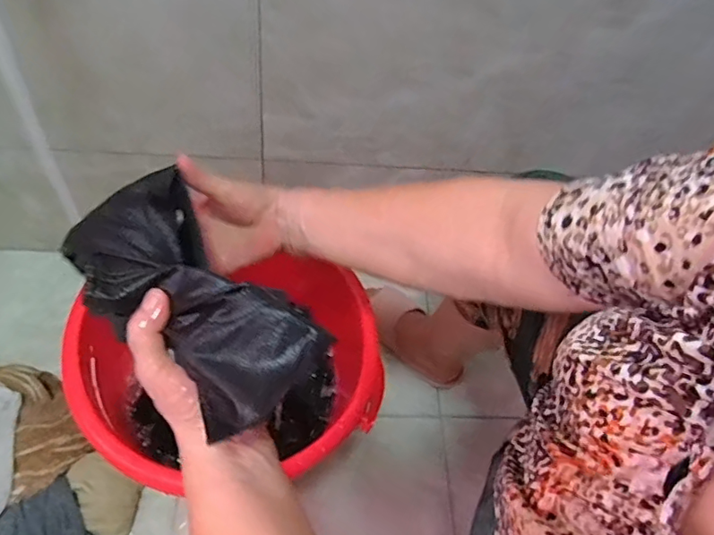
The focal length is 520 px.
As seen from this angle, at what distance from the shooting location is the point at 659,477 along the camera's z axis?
9.72 inches

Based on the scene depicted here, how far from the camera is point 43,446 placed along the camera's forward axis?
0.707 m

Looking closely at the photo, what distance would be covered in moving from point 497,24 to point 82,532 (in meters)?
0.861

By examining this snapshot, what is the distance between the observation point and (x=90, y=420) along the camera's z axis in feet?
1.676

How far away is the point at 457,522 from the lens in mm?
815

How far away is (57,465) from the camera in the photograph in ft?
2.316

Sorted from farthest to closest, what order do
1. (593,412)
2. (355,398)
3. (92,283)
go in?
1. (355,398)
2. (92,283)
3. (593,412)

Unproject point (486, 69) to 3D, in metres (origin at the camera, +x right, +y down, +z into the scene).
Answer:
(0.168, -0.260, 0.700)

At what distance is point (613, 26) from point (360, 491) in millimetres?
735

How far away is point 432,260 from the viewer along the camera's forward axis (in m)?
0.442

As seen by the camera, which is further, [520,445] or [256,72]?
[256,72]

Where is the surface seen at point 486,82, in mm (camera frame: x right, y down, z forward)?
(170, -247, 713)

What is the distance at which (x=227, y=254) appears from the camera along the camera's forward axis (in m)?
0.523

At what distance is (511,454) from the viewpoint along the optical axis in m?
0.385

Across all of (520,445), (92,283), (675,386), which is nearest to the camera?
(675,386)

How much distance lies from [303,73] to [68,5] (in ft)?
0.941

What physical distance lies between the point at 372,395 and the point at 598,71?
52.0 centimetres

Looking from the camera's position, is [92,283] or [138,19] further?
[138,19]

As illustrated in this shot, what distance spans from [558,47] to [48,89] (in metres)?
0.668

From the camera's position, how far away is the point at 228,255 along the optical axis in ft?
1.716

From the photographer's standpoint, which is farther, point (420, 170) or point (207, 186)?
point (420, 170)

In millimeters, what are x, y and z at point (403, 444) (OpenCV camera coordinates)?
(75, 292, 872)

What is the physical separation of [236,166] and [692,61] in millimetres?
640
